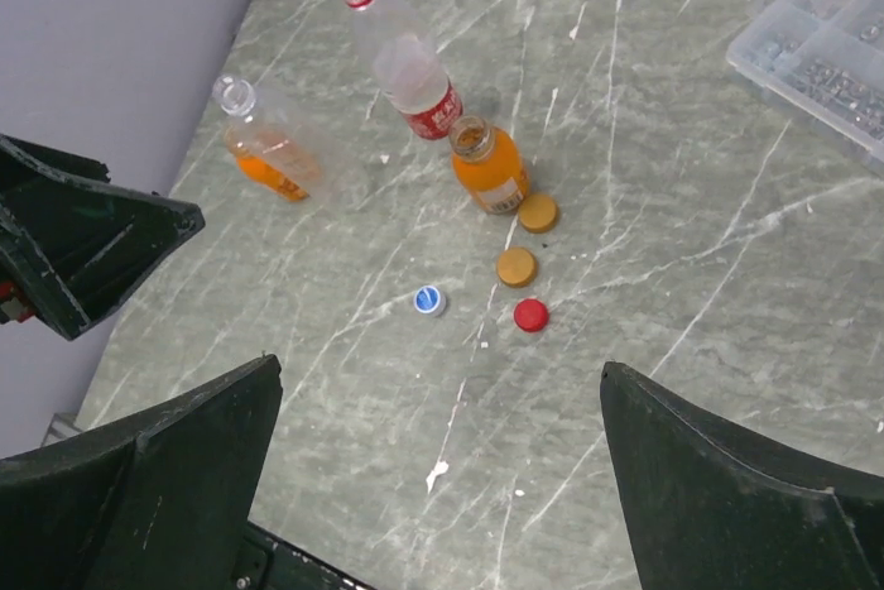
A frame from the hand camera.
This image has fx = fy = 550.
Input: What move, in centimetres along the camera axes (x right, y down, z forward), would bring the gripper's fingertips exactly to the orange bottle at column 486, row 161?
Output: (3.1, -14.4, 34.2)
